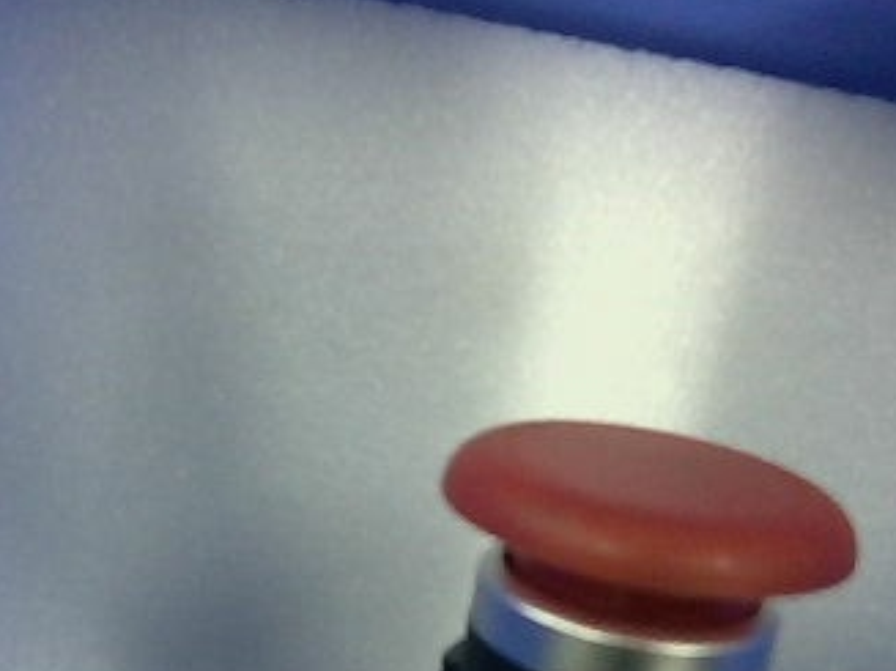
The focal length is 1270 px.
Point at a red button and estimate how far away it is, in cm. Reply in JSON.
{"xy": [637, 529], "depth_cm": 11.6}
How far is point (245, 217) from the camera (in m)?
0.159
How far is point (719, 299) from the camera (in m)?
0.162
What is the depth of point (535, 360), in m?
0.164
